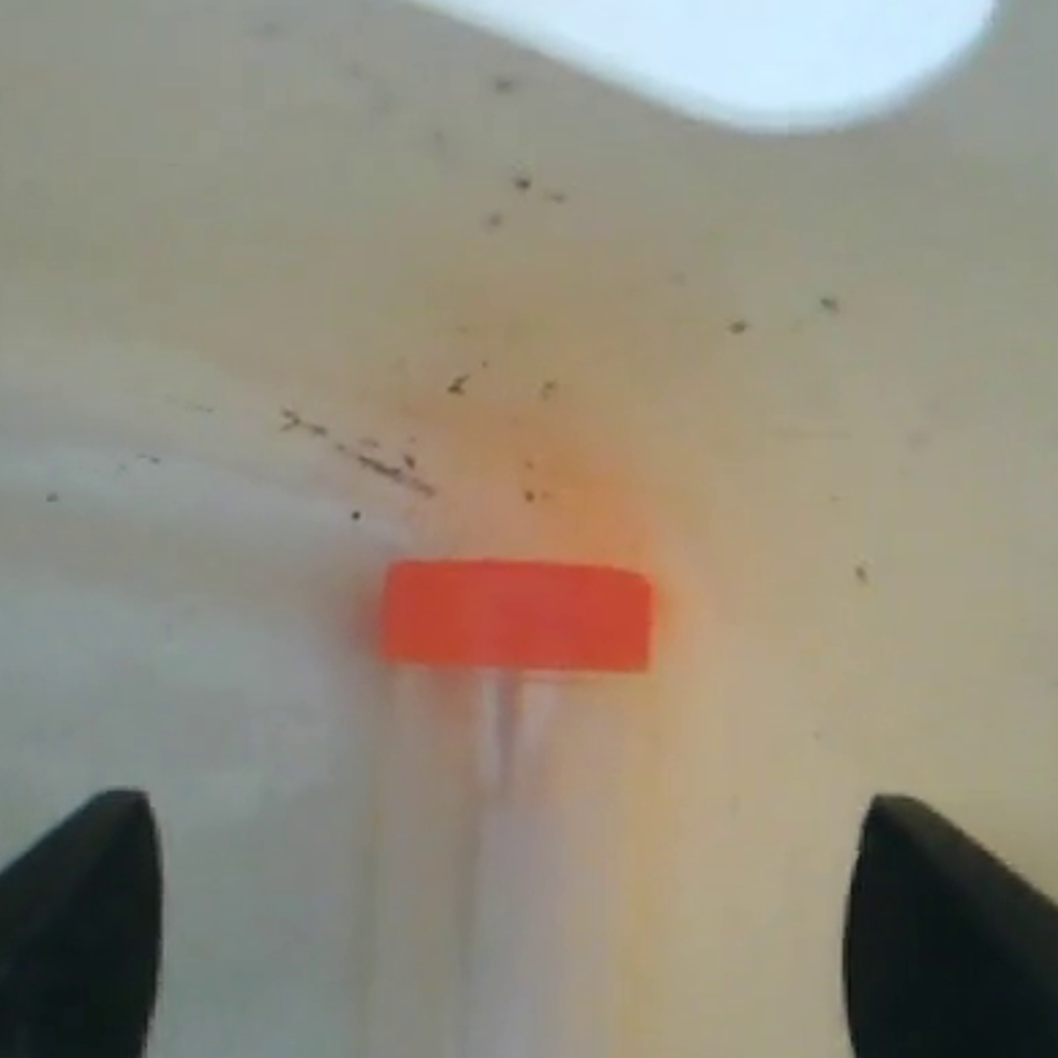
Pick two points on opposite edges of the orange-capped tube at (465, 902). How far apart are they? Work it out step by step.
Physical size ~ 3.1 cm
Edges: (374, 898), (606, 909)
Size in the image = sqrt((606 - 374)**2 + (909 - 898)**2) = 232 px
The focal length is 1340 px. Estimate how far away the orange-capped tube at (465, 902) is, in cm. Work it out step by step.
Distance from the camera = focal length * physical size / size in the image = 1340 * 3.1 / 232 = 17.9 cm
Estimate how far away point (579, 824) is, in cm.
17.4
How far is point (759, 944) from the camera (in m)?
0.180
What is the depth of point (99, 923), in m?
0.099
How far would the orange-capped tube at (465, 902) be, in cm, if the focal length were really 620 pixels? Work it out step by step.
Distance from the camera = focal length * physical size / size in the image = 620 * 3.1 / 232 = 8.3 cm
